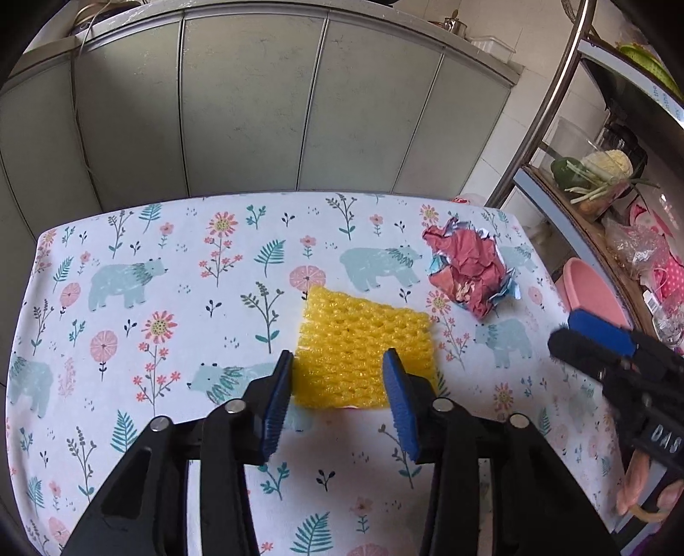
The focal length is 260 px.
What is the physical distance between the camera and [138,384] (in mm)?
102

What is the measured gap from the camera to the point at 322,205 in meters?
0.195

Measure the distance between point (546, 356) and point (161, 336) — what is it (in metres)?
0.285

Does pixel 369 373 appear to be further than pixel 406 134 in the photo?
No

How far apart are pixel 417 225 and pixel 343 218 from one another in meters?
0.066

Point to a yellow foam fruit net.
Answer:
[364, 351]

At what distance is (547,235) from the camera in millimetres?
523

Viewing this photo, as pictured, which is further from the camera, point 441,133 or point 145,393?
point 441,133

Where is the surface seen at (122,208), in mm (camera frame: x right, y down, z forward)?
(-808, -305, 693)

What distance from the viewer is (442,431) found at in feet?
0.221

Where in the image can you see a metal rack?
[552,99]

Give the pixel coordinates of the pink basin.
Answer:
(592, 291)

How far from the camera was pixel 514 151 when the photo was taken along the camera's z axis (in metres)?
0.785

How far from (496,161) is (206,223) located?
1.168 meters

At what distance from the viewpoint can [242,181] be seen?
32.32 inches

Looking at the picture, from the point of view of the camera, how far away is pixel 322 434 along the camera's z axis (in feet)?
0.372

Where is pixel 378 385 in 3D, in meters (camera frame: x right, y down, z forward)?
(0.019, 0.047, 0.125)

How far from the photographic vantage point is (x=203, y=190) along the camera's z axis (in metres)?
0.792

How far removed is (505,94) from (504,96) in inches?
0.51
